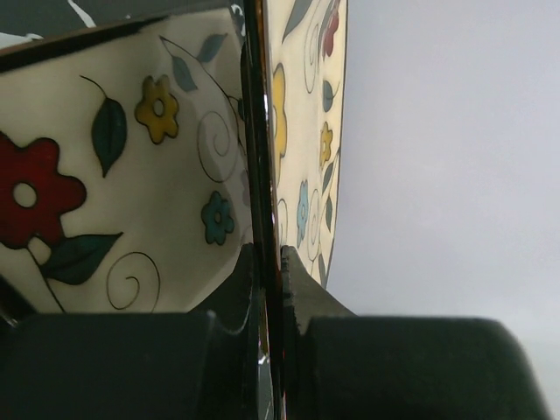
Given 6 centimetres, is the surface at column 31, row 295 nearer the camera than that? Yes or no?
No.

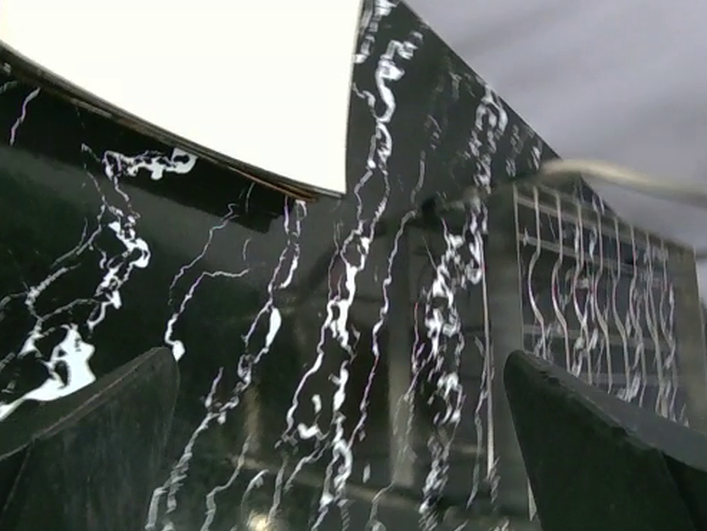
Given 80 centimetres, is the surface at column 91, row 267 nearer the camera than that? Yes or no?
Yes.

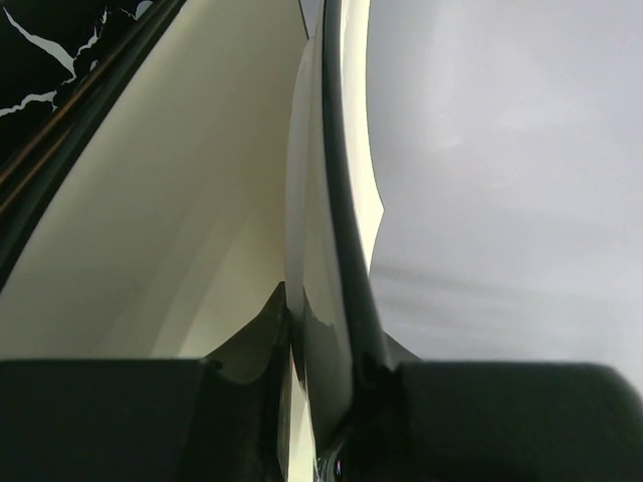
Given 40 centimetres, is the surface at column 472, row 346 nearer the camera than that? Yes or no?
No.

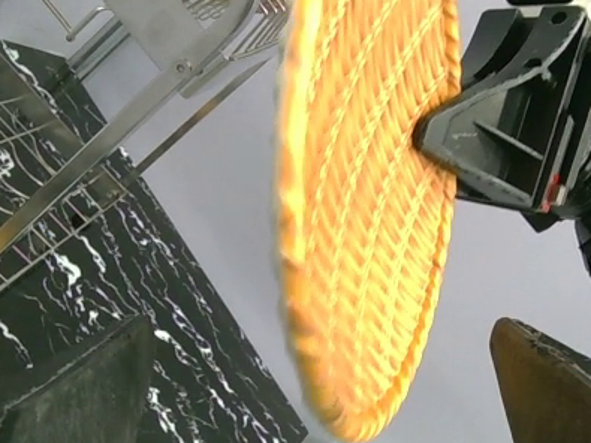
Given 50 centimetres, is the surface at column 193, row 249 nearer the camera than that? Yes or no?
No.

